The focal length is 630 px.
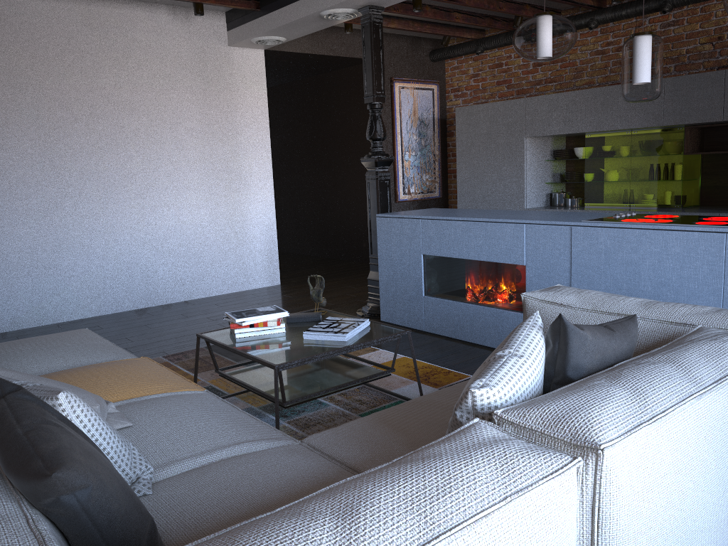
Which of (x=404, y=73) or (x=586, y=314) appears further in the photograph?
(x=404, y=73)

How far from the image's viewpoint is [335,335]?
9.55 ft

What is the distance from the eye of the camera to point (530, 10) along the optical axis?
6.30 metres

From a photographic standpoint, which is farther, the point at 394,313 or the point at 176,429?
the point at 394,313

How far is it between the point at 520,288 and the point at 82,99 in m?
4.00

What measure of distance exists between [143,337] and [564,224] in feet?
10.4

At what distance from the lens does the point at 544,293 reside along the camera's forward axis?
101 inches

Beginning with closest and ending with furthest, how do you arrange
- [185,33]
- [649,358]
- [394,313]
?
[649,358] < [394,313] < [185,33]

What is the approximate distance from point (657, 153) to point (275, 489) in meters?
5.28

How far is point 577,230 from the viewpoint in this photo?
11.3 ft

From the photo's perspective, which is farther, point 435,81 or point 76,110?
point 435,81

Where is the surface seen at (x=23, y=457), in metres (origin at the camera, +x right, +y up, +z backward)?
(-0.63, -0.33, -1.16)

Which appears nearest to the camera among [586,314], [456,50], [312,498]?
[312,498]

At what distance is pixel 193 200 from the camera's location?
19.9 ft

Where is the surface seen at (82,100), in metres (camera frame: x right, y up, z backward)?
(-2.39, 1.50, -5.36)

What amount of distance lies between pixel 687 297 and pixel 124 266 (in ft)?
15.1

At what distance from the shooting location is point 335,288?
20.9 ft

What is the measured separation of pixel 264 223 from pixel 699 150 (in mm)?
4181

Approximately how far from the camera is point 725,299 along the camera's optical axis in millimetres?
2896

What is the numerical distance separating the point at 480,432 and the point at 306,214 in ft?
25.7

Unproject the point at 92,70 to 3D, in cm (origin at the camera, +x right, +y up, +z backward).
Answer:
(-232, 177, -538)

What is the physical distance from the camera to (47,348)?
10.0 ft

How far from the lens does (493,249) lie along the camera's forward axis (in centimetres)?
392
